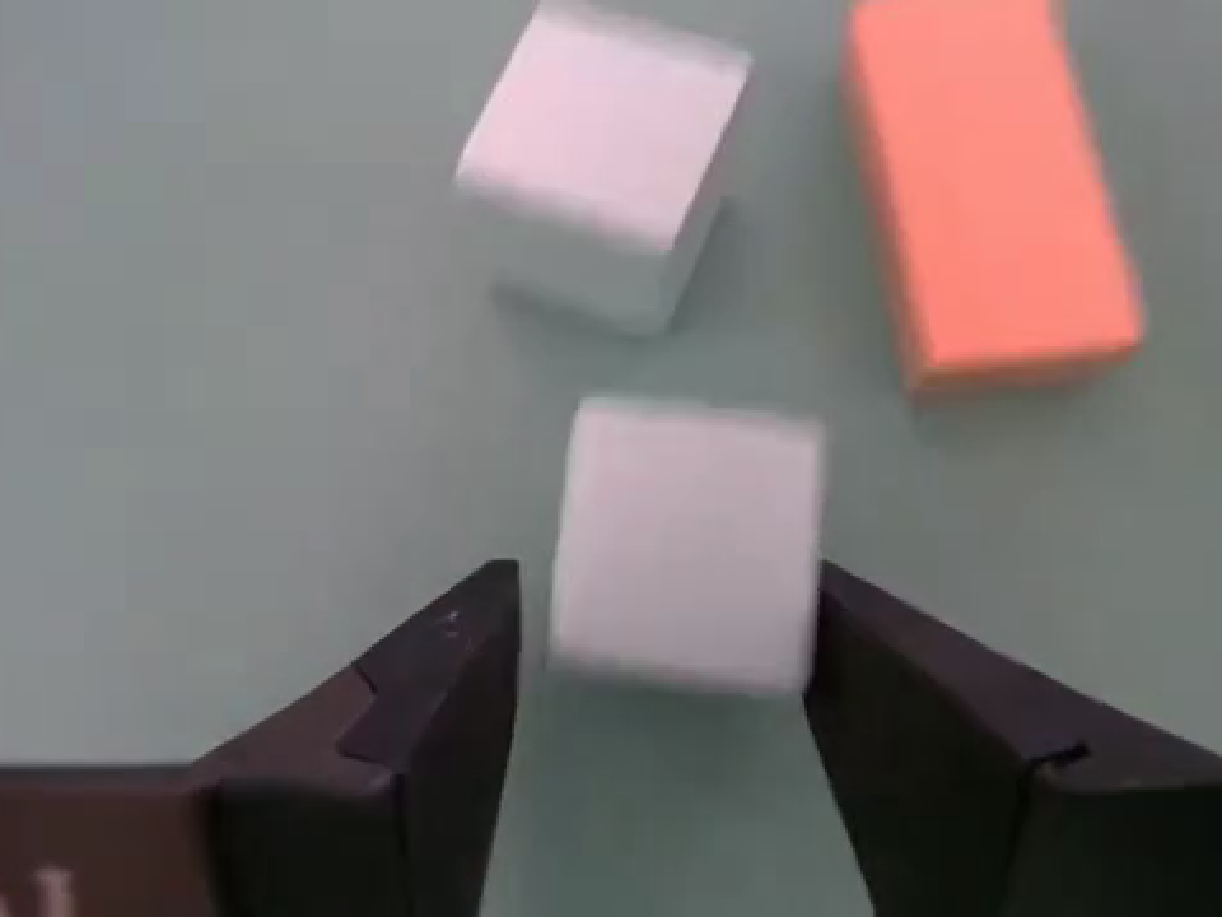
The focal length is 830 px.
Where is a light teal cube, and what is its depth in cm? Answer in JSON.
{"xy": [688, 541], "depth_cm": 9.6}
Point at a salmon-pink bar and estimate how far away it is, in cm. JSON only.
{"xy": [991, 177], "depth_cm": 11.9}
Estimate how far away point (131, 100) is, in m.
0.146
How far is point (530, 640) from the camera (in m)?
0.120
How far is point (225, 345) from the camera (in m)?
0.133
